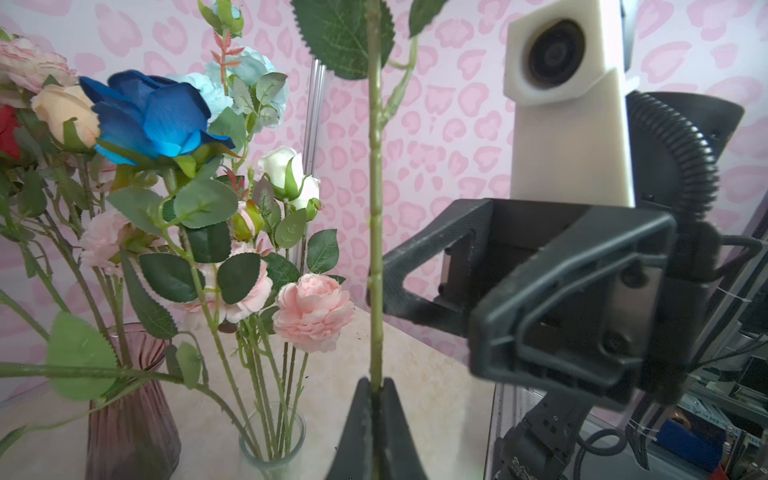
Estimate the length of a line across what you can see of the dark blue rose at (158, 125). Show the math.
Actual span ≈ 4.3 cm
Edges: (151, 75), (163, 155)
Span in the image = √((163 − 151)² + (155 − 75)²) = 81 px
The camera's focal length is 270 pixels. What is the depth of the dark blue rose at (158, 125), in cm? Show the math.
Distance from the camera = focal length × actual span ÷ span in the image = 270 × 4.3 ÷ 81 = 14.3 cm
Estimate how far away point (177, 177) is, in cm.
16.8
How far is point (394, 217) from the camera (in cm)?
81.3
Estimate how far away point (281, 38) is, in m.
0.692
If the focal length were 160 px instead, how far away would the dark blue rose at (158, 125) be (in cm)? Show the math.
Distance from the camera = focal length × actual span ÷ span in the image = 160 × 4.3 ÷ 81 = 8.5 cm
